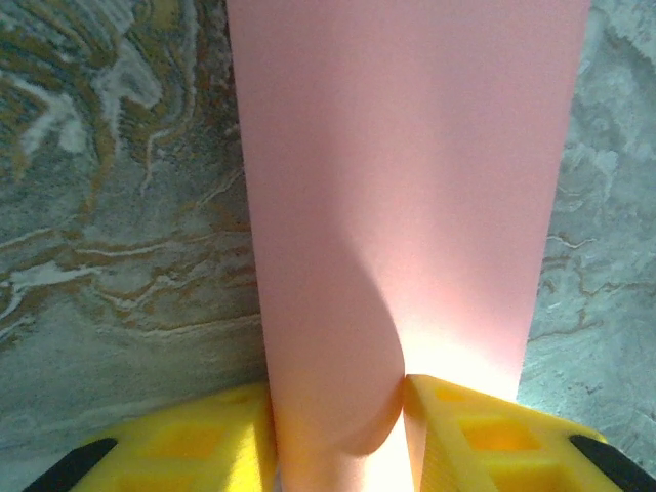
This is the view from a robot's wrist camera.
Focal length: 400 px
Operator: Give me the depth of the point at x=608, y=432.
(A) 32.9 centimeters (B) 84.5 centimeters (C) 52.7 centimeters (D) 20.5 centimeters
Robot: D
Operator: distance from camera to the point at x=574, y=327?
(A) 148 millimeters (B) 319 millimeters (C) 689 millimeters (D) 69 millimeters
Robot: A
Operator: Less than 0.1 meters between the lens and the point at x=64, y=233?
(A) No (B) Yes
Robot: B
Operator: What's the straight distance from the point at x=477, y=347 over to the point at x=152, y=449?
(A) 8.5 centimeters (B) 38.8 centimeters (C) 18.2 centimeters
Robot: A
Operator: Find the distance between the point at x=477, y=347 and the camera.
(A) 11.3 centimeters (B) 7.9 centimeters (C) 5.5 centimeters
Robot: A
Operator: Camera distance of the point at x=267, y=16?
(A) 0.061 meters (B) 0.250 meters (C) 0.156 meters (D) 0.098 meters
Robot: A
